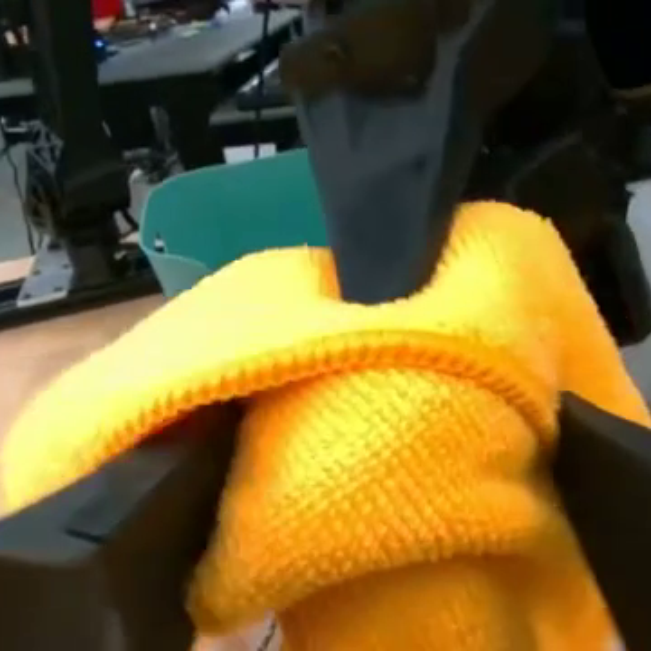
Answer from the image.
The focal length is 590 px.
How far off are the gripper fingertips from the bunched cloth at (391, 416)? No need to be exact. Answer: 3 centimeters
